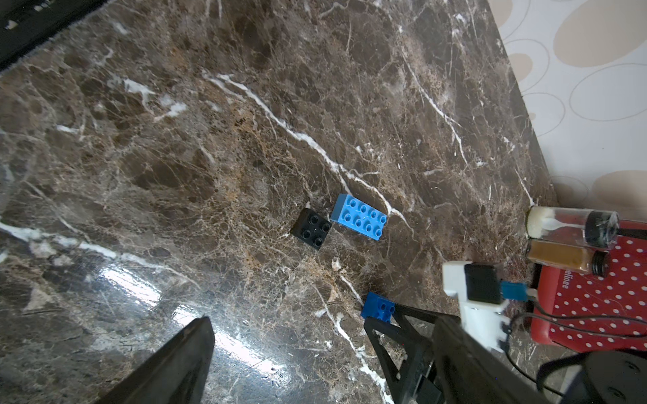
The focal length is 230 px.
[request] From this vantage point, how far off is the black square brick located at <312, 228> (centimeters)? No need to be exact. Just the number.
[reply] 24
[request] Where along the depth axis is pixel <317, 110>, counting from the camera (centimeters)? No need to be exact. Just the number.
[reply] 25
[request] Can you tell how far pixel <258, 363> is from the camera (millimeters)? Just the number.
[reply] 241
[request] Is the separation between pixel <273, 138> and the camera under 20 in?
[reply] yep
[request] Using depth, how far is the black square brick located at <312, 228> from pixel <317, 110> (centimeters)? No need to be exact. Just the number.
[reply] 12
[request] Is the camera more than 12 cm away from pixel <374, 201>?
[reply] yep
